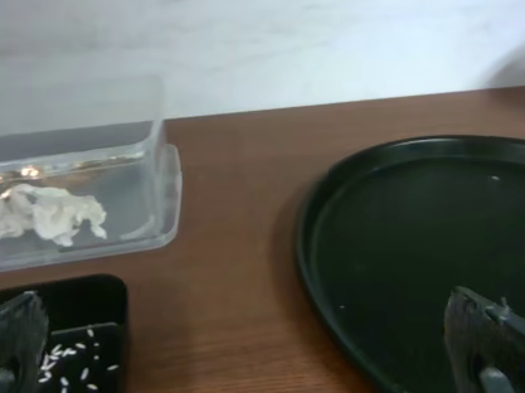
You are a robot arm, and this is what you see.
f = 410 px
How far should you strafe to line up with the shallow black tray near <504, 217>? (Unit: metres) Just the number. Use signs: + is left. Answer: -0.236
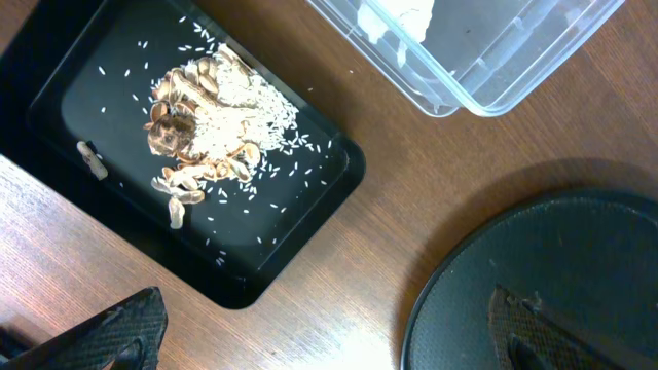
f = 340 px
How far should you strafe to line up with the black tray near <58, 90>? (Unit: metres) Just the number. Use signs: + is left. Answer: 0.238
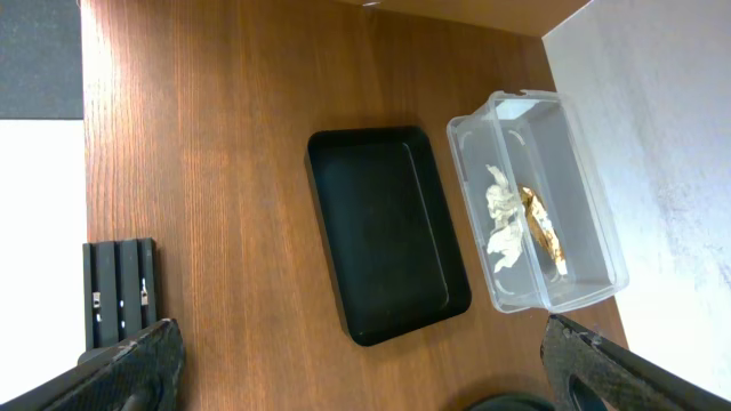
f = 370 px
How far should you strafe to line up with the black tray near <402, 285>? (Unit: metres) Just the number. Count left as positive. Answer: -0.049
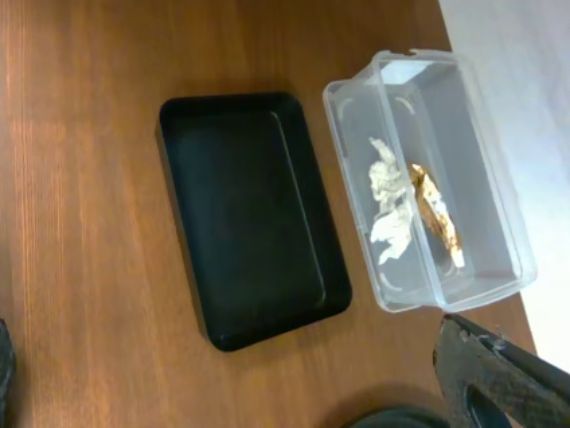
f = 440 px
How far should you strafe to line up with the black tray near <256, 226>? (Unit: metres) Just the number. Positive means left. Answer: -0.032
